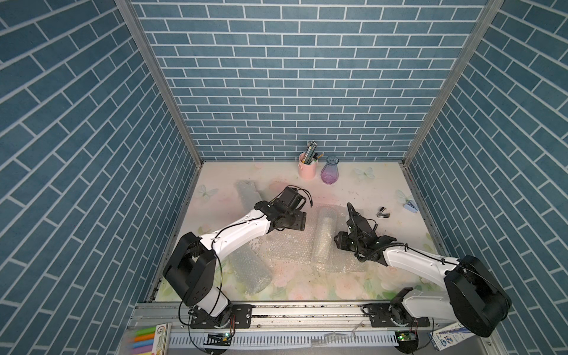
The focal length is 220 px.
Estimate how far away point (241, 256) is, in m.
0.813
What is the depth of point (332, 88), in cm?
94.2
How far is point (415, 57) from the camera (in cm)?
85.2
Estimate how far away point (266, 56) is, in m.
0.841
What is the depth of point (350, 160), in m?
1.272
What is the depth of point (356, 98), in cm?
97.9
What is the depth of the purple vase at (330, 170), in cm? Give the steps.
Edge pixels: (330, 155), (330, 184)
Actual size ~ 15.2 cm
Size in the image = 184 - 155 = 29 px
Distance = focal length * actual size / size in the image = 220 * 15.2 / 29 = 115.3 cm
